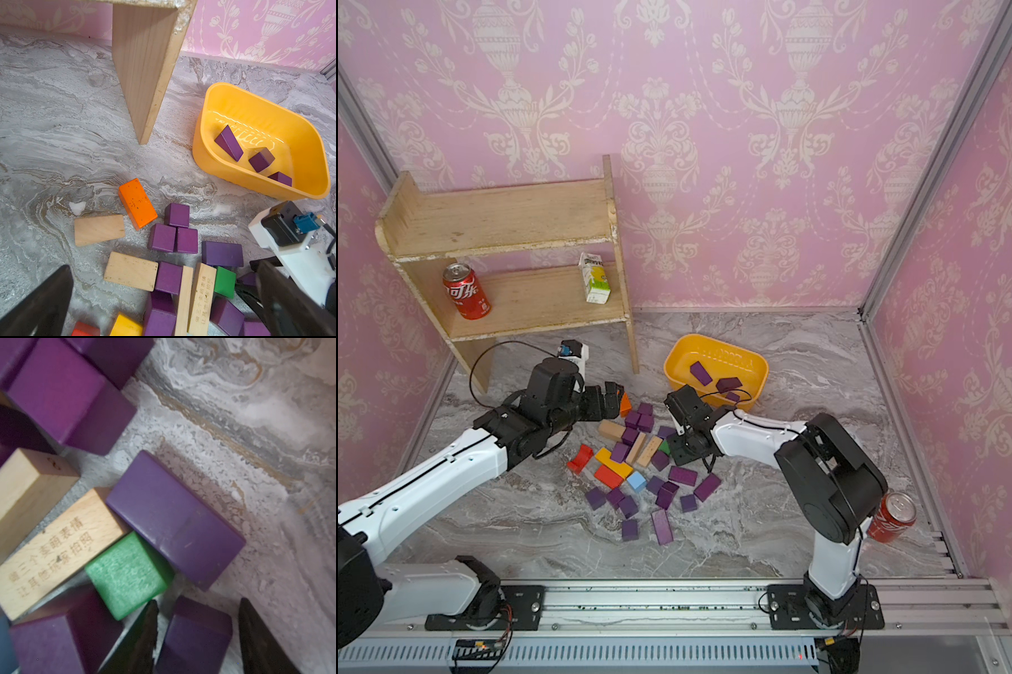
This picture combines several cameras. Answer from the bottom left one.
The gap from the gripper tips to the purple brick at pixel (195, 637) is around 15 millimeters.
